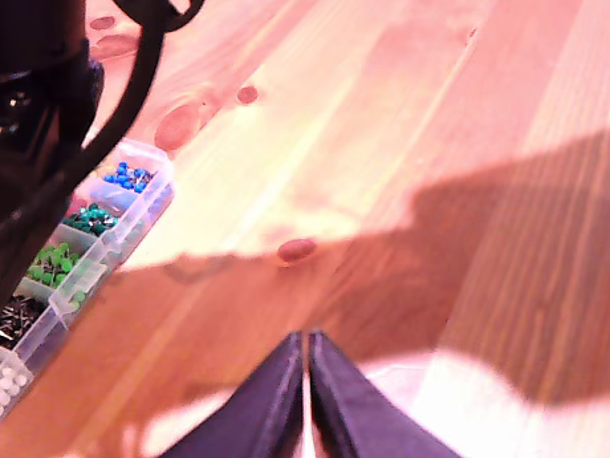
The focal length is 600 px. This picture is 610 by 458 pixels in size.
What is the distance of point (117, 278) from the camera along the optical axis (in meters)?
0.233

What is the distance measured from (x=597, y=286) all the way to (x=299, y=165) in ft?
0.428

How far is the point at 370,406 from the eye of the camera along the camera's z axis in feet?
0.314

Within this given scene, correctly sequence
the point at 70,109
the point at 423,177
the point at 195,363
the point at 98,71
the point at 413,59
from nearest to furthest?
1. the point at 70,109
2. the point at 98,71
3. the point at 195,363
4. the point at 423,177
5. the point at 413,59

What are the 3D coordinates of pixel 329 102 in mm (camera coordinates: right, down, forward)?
(12, -63, 300)

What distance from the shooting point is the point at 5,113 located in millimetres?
133

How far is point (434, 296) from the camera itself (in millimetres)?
229

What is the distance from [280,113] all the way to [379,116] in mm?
49

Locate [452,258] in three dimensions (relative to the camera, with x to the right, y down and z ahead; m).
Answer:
(0.058, 0.011, 0.240)

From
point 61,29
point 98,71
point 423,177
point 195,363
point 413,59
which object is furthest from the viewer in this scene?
point 413,59

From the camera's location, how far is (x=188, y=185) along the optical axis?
0.868 ft

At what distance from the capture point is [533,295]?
22.9cm

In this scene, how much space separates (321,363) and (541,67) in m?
0.261

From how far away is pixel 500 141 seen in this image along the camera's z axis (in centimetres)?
28.2

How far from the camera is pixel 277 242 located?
0.245 m

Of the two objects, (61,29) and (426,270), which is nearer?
(61,29)

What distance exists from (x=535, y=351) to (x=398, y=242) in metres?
0.064

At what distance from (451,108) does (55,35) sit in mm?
209

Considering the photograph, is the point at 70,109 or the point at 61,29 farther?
the point at 70,109

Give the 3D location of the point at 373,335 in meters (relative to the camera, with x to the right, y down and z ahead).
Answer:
(0.025, 0.038, 0.219)

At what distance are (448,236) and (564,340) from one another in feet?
0.187

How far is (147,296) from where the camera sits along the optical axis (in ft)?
0.749
